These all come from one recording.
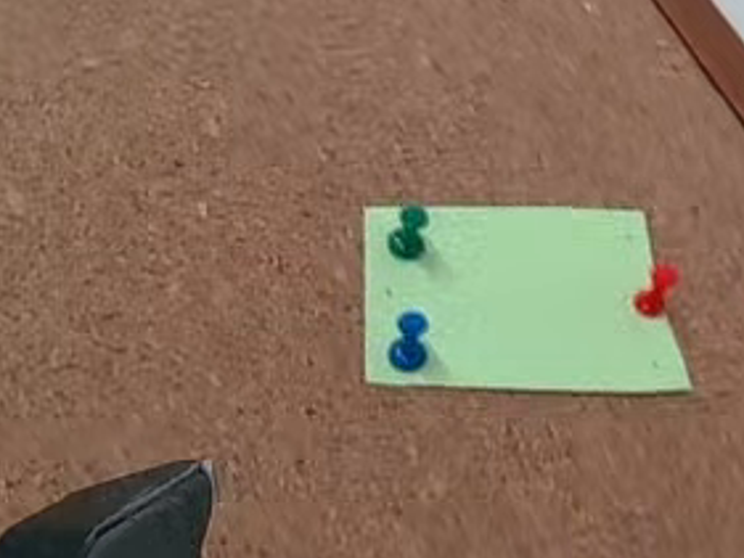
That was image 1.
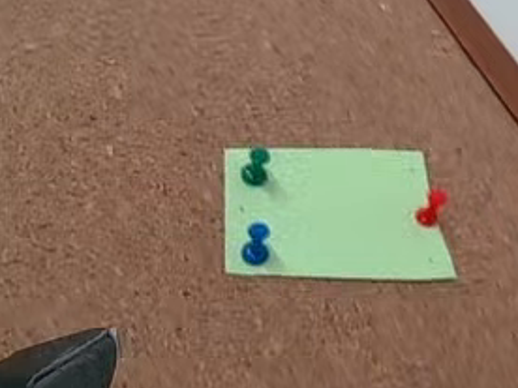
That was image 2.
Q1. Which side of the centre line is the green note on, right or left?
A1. Right

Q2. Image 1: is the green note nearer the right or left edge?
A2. Right

